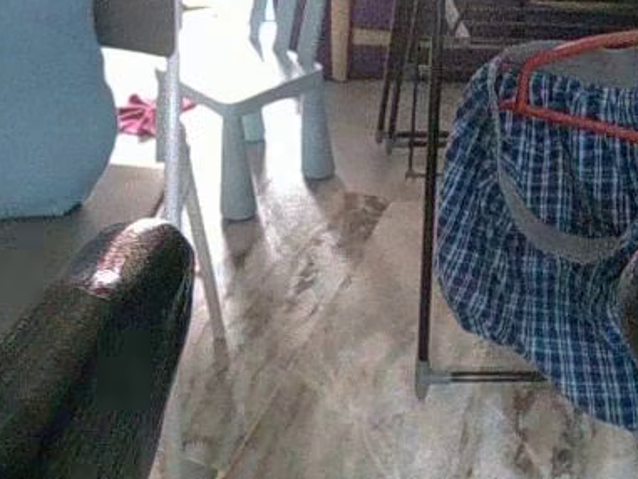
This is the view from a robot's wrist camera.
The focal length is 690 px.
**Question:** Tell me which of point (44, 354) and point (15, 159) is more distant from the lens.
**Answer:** point (15, 159)

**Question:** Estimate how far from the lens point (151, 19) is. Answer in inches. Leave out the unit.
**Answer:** 32.0

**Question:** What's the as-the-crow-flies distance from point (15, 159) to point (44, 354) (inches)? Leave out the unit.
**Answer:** 32.3

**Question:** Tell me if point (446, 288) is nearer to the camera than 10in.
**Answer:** No

